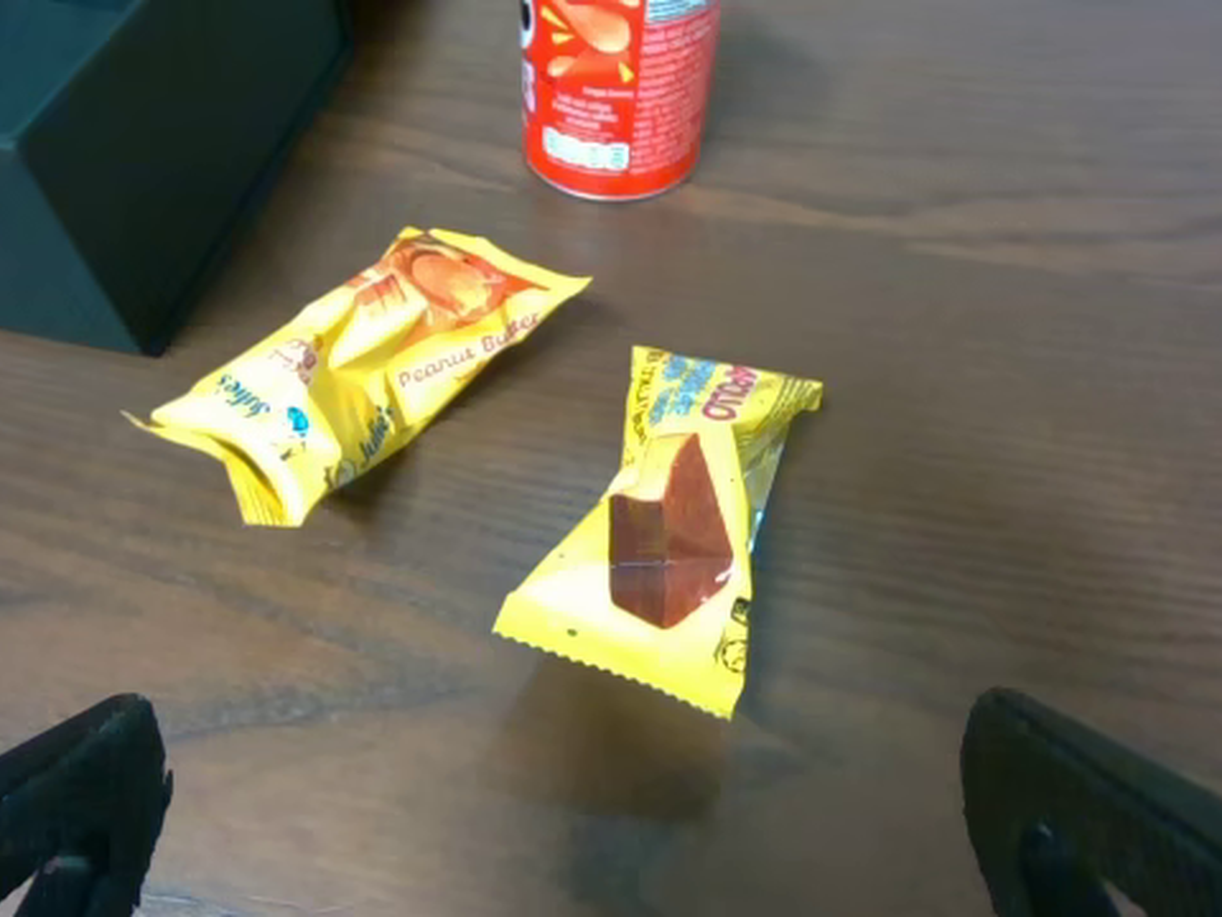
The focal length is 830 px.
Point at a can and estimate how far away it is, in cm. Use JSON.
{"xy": [617, 52], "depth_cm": 25.1}
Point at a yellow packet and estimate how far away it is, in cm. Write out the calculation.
Position in the image: (329, 396)
Edge pixels: (324, 297), (416, 431)
Span in the image = sqrt((416 - 324)^2 + (431 - 297)^2) = 163 px
True span: about 4.5 cm
Distance from the camera = focal length * true span / span in the image = 830 * 4.5 / 163 = 22.9 cm
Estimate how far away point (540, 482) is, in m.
0.234
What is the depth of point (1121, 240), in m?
0.289
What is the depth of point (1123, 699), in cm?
20.0
